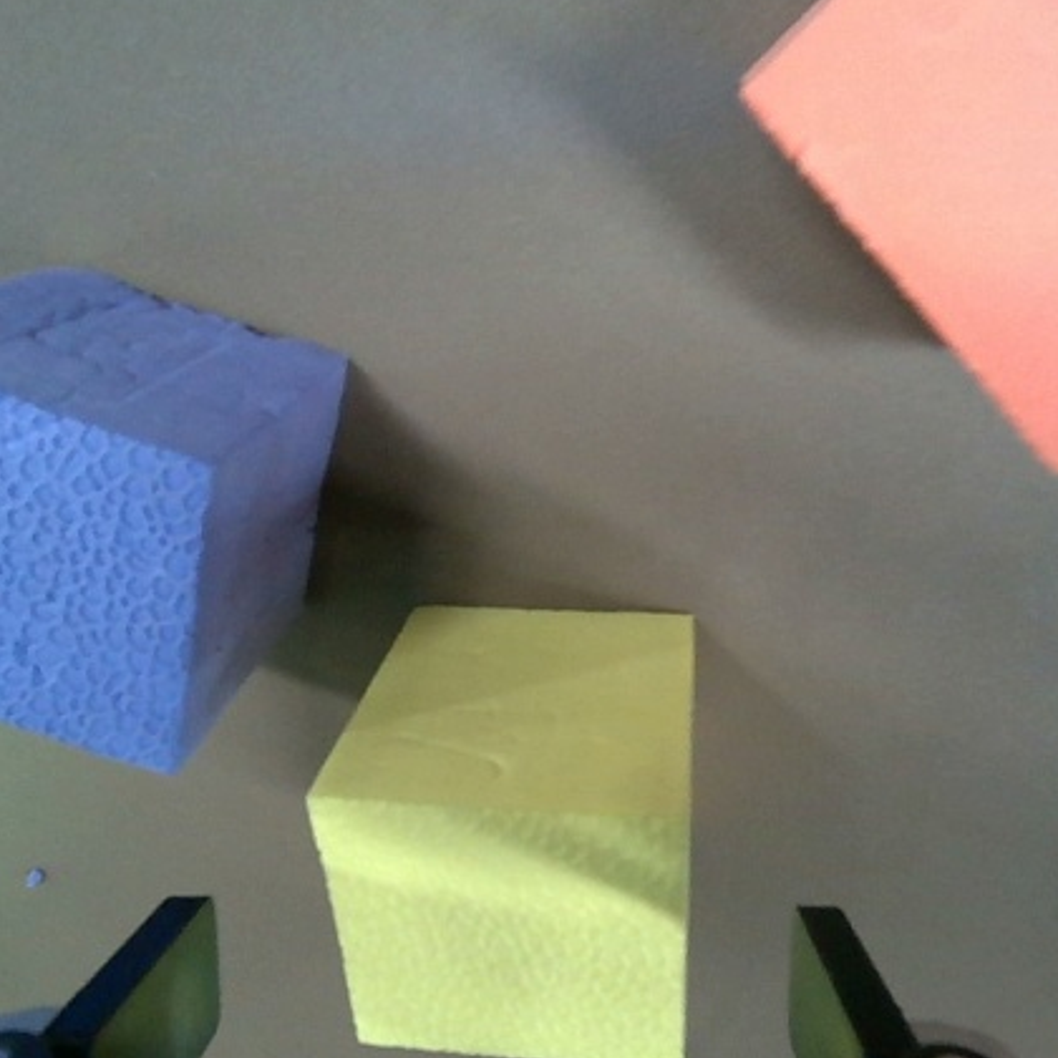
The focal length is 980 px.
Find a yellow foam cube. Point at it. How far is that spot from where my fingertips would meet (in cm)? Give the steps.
Where the fingertips would meet: at (505, 954), depth ≈ 16.4 cm
Yellow foam cube: at (517, 837), depth ≈ 15.1 cm
Ahead = object depth - fingertip depth = 15.1 - 16.4 = -1.3 cm
Right of the fingertips ≈ 0.3 cm
Down from the fingertips ≈ -2.3 cm
Distance = √(ahead² + right² + down²) = √((-1.3)² + 0.3² + (-2.3)²) = 2.7 cm
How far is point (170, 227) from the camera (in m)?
0.179
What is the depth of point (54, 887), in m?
0.270
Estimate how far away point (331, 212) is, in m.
0.173
